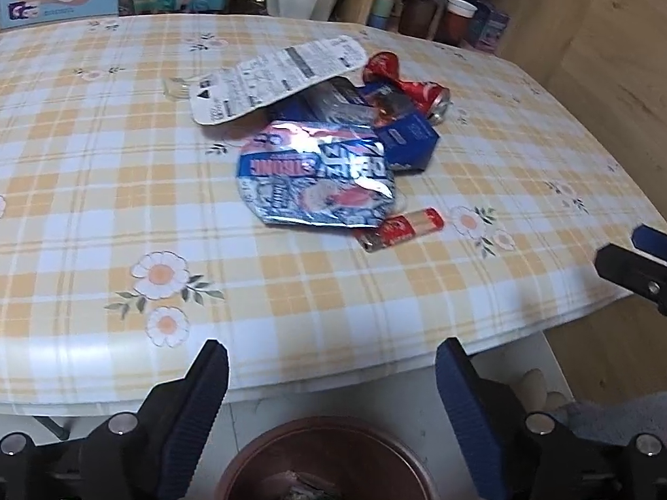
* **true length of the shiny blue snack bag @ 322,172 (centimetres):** 12.0
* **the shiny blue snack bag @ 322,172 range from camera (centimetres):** 30.9
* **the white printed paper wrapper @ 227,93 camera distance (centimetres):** 35.5
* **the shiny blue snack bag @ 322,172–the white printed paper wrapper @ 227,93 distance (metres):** 0.134
